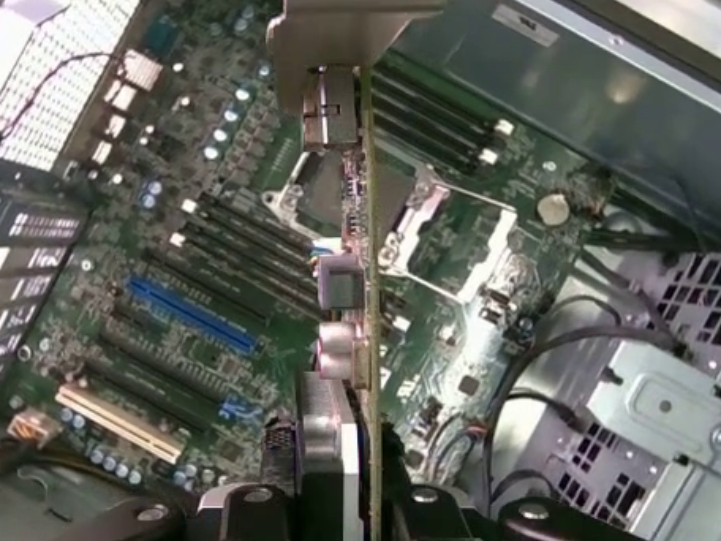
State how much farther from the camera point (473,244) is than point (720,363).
approximately 6.4cm

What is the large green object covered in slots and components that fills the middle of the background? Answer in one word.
Motherboard

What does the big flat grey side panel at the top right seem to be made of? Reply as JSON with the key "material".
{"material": "metal"}

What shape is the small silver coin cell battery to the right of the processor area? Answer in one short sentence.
The battery is round.

